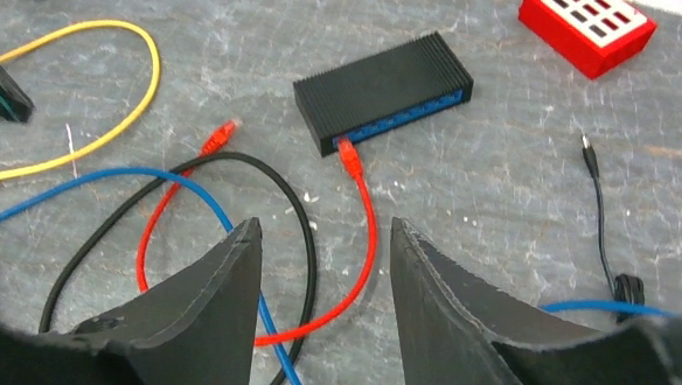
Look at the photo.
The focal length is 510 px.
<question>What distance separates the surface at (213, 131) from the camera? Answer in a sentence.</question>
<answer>From the viewpoint of this photo, the surface at (213, 131) is 17.5 inches away.</answer>
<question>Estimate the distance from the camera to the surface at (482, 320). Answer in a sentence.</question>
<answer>The surface at (482, 320) is at a depth of 3.0 inches.</answer>
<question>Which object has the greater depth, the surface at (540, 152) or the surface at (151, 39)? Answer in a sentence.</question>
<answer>As for the surface at (540, 152) and the surface at (151, 39), the farther away is the surface at (151, 39).</answer>
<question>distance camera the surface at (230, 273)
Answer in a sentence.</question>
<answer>Relative to the camera, the surface at (230, 273) sits at a depth of 3.9 inches.</answer>
